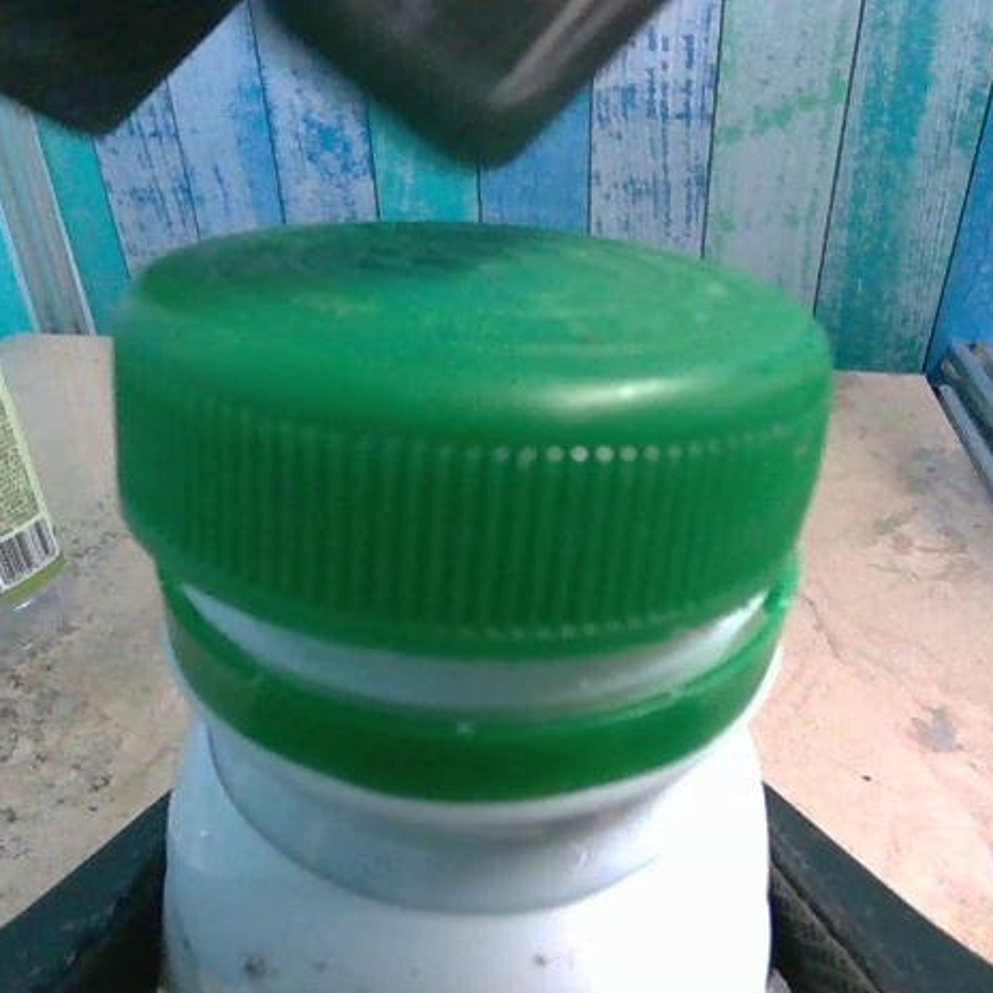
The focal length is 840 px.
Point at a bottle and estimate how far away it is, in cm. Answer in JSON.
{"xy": [458, 897], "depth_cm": 5.8}
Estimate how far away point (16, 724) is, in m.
0.307
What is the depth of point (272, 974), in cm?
6.2
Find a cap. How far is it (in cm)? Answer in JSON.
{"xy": [468, 428], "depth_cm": 4.3}
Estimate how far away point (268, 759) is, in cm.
5.7
